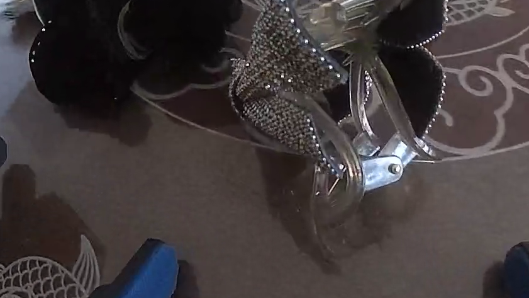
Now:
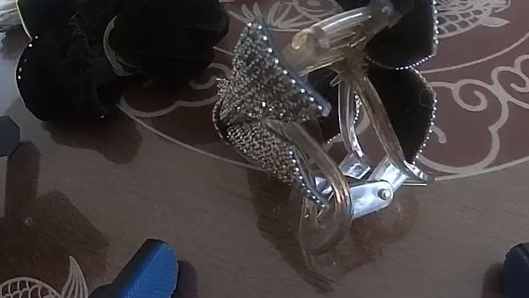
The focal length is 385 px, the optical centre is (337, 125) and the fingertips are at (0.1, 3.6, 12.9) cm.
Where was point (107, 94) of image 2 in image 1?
[120, 77]
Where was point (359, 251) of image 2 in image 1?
[367, 231]
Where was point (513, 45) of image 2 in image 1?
[518, 33]
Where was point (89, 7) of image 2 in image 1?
out of view
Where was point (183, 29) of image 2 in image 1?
[198, 11]
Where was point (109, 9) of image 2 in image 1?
out of view
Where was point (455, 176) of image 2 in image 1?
[461, 157]
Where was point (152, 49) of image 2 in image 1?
[167, 32]
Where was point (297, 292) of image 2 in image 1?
[303, 280]
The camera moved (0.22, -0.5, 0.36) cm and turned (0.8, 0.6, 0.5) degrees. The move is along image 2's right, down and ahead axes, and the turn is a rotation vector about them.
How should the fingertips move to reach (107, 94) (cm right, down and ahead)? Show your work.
Same point in image 1: (120, 77)
Lens distortion: too large to triangulate
Depth ≈ 14.6 cm
Right of the camera ≈ -10.0 cm
Down from the camera ≈ -1.3 cm
Offset = (right, down, depth) − fingertips = (-10.0, -1.3, 14.6) − (0.1, 3.6, 12.9) = (-10.1, -4.9, 1.7) cm
Would the fingertips close on that exact spot? no
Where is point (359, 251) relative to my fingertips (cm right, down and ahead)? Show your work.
Same point in image 1: (367, 231)
Lens distortion: too large to triangulate
Depth ≈ 12.2 cm
Right of the camera ≈ 0.7 cm
Down from the camera ≈ 4.2 cm
Offset = (right, down, depth) − fingertips = (0.7, 4.2, 12.2) − (0.1, 3.6, 12.9) = (0.6, 0.6, -0.7) cm
Would the fingertips close on that exact spot? yes
